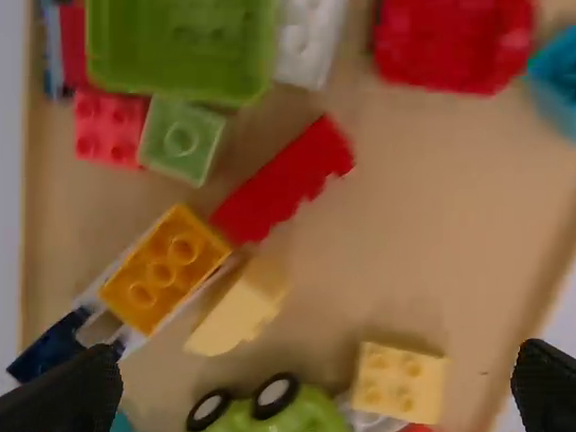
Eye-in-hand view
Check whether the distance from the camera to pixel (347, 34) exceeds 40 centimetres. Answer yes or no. no
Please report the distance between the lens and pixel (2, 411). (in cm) approx. 6.6 centimetres
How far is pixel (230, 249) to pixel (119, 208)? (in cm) approx. 7.7 centimetres
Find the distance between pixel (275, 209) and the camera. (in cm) approx. 17.8 centimetres
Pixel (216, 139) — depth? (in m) approx. 0.181 metres
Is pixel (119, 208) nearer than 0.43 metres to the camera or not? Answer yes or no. yes
